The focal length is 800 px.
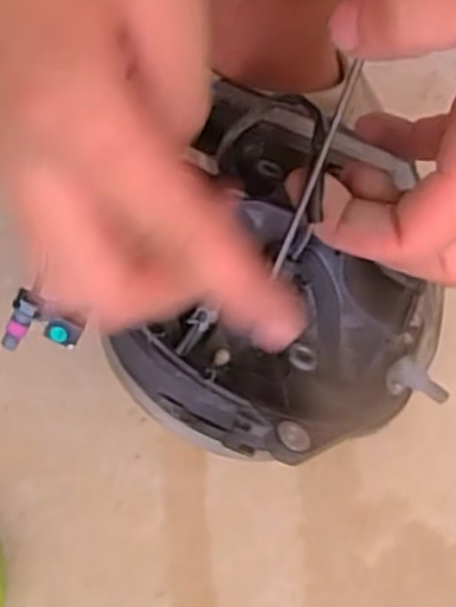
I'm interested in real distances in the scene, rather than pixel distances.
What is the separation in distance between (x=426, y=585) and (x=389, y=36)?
0.262m

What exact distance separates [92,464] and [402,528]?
0.500 feet

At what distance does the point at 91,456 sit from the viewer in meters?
0.396

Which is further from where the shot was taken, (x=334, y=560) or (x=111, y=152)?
(x=334, y=560)

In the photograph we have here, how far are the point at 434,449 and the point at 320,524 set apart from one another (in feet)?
0.233

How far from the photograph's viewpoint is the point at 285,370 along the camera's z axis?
0.944ft

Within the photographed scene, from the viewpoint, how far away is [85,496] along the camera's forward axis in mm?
386

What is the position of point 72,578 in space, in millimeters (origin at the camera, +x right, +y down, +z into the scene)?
(-72, 128, 364)

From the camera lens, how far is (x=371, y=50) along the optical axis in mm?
223

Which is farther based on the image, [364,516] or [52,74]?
[364,516]

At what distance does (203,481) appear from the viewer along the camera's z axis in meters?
0.392

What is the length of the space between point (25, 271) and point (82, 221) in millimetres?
249

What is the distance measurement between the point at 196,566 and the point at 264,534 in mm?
36

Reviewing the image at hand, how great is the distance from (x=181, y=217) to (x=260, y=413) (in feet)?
0.293

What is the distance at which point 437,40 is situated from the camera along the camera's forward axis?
0.683 feet

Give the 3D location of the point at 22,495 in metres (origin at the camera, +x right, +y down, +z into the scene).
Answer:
(-0.101, 0.094, 0.385)

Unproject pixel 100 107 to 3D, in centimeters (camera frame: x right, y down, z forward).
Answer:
(-3.0, -4.6, 18.7)

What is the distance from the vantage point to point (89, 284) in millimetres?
212

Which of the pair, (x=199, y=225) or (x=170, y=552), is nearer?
(x=199, y=225)

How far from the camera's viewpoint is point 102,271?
8.31 inches

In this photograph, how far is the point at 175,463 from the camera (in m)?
0.395
